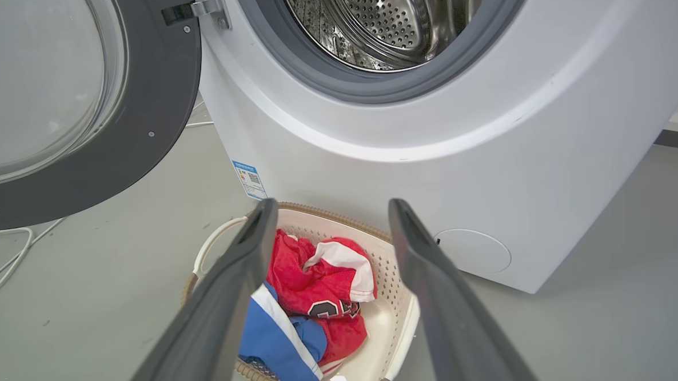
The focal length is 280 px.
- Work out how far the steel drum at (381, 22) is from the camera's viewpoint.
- 65.5 cm
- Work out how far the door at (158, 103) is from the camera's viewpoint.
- 36.8 cm
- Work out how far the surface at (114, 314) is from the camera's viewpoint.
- 52.7 cm
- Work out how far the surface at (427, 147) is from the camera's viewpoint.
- 37.5 cm
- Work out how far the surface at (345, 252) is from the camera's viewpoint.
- 45.1 cm
